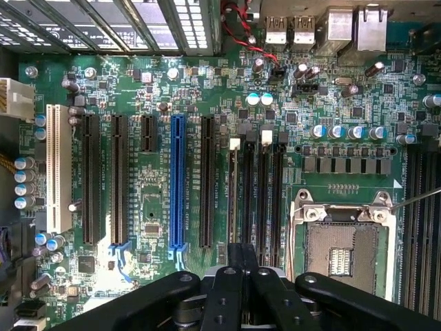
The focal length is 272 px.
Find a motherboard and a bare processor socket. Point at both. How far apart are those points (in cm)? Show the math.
Motherboard: pixel (145, 172), depth: about 19.3 cm
Bare processor socket: pixel (341, 251), depth: about 19.1 cm
Offset in the image plane: about 15.0 cm
Depth offset = 19.3 - 19.1 = 0.2 cm
Total distance = sqrt(offset in the image plane^2 + depth offset^2) = sqrt(15.0^2 + 0.2^2) = 15.0 cm
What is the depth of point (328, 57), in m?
0.19
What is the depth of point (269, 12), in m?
0.17
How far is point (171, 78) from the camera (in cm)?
18.9
